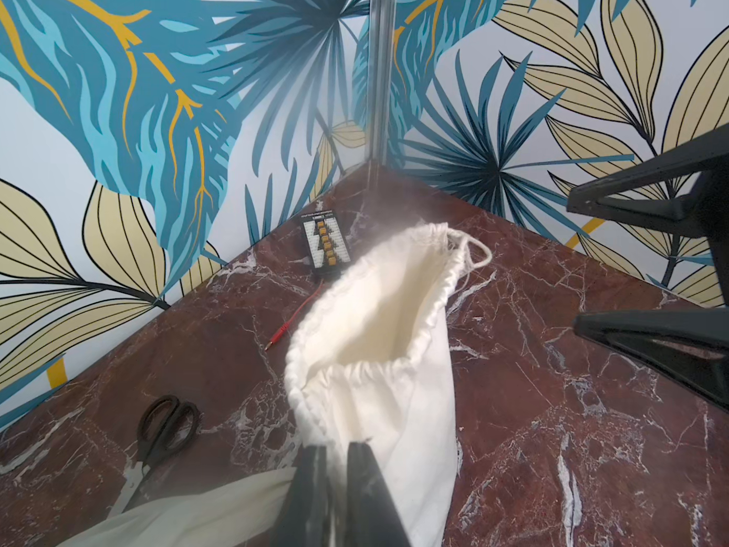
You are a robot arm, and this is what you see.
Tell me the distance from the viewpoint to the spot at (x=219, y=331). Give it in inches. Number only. 19.3
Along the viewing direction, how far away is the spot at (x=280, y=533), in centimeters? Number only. 6.5
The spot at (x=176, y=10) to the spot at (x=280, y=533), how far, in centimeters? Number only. 48.2
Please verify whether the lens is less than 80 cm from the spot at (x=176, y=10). Yes
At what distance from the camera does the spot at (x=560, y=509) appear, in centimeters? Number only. 38.7
